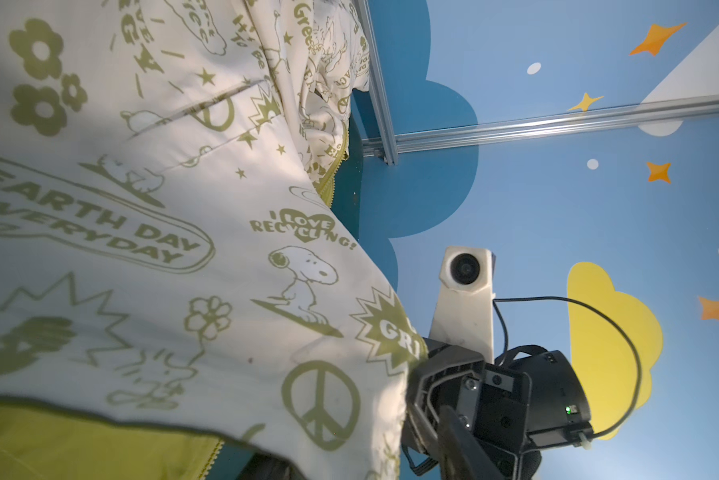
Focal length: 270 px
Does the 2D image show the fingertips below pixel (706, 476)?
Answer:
No.
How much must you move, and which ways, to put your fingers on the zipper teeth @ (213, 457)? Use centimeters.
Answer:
Approximately 12.2 centimeters to the left, 13.7 centimeters down and 6.7 centimeters forward.
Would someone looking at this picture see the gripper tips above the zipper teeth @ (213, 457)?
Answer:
Yes.
